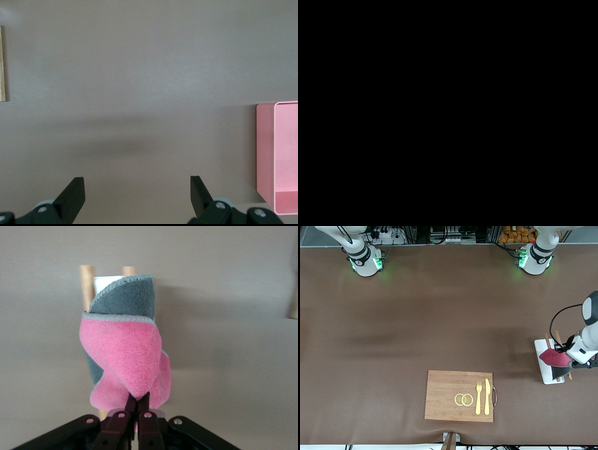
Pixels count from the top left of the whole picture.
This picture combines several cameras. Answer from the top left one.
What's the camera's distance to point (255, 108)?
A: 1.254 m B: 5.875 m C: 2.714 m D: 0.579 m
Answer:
D: 0.579 m
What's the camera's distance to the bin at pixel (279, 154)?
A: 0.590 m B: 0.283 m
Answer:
A: 0.590 m
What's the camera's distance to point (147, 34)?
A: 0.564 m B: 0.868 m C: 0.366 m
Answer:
A: 0.564 m
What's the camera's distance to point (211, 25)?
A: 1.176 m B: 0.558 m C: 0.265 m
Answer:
B: 0.558 m
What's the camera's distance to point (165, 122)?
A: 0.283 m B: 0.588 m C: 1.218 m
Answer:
B: 0.588 m
